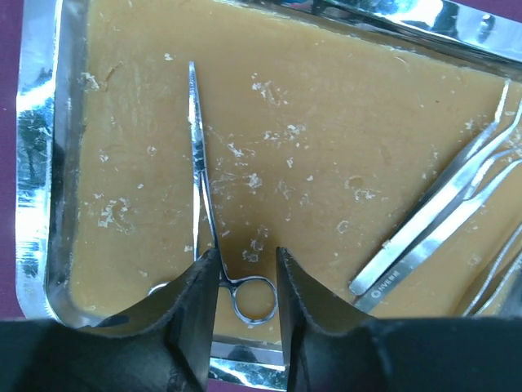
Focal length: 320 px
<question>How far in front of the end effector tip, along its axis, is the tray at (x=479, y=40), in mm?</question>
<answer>50 millimeters</answer>
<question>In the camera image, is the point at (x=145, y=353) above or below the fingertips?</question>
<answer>Below</answer>
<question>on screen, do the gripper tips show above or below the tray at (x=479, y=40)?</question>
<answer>Below</answer>
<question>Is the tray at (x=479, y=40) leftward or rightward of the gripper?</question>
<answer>Right</answer>
